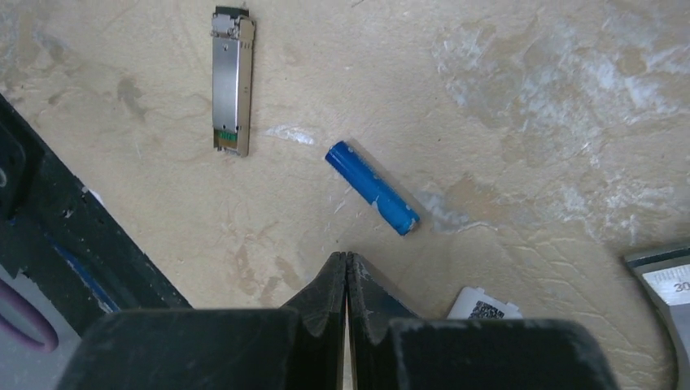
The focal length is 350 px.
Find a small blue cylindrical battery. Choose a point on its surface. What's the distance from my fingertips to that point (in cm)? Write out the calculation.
Where the fingertips would meet: pixel (346, 262), depth ~ 14.8 cm
Small blue cylindrical battery: pixel (348, 162), depth ~ 13.5 cm
Forward = object depth - fingertip depth = 13.5 - 14.8 = -1.3 cm
Right of the fingertips ~ 0.1 cm
Down from the fingertips ~ -4.0 cm
Straight-line distance = sqrt(forward**2 + right**2 + down**2) = sqrt((-1.3)**2 + 0.1**2 + (-4.0)**2) = 4.2 cm
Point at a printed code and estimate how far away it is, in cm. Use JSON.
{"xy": [485, 310], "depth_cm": 13.6}
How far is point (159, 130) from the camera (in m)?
0.17
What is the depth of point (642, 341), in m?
0.12
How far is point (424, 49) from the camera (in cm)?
12.3
